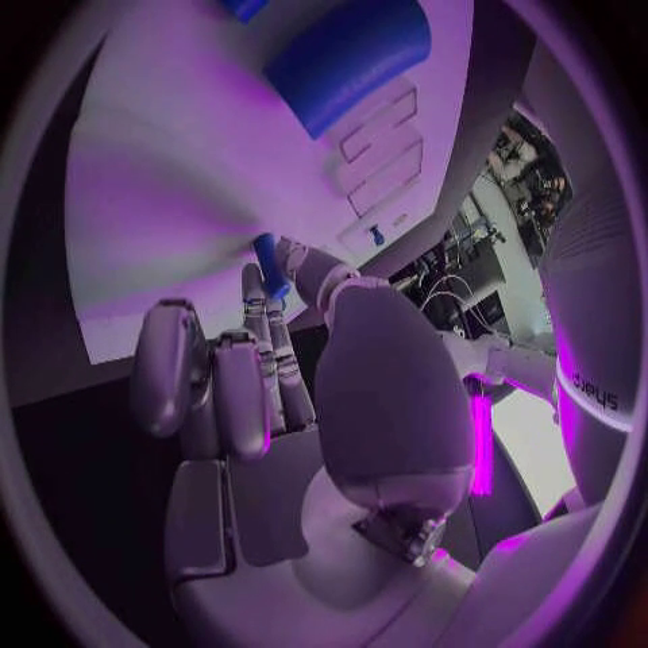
What distance is the point at (270, 189) from the camera at?

10.4 centimeters.

Depth-wise, which is further back, the point at (412, 170) or the point at (245, 147)?

The point at (412, 170).

how far away is the point at (300, 223) from the camera in this shot

14.9 centimeters.

What's the depth of the point at (431, 162) in this frame?

14.4 centimeters.

What is the distance between the camera and the point at (326, 223)?

16.9 centimeters.

The point at (228, 176) — depth?

8.0 centimeters.

